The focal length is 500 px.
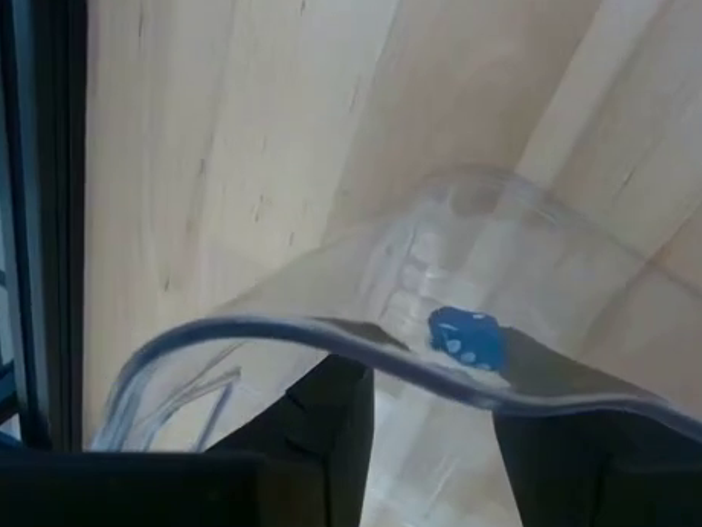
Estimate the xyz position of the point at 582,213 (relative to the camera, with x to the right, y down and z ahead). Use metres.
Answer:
(0.065, -0.014, 0.135)

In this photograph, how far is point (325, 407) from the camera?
2.79 inches

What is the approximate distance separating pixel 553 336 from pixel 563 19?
0.298 feet

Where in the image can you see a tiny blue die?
[466,338]

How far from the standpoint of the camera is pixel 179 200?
0.184m

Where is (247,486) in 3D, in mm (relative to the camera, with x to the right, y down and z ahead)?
(-8, 16, 37)

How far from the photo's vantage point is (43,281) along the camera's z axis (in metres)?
0.209

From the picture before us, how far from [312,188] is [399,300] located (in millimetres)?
47

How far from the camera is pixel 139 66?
0.166m

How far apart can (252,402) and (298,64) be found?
0.459ft

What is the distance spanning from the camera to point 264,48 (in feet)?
0.487

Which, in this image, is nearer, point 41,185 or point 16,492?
point 16,492

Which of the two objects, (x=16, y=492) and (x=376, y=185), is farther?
(x=376, y=185)

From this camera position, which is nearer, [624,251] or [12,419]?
[624,251]

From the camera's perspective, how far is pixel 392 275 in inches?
6.48

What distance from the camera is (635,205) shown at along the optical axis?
0.422ft

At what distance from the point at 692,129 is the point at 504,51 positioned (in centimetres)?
5.0

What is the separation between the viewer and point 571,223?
0.137 m
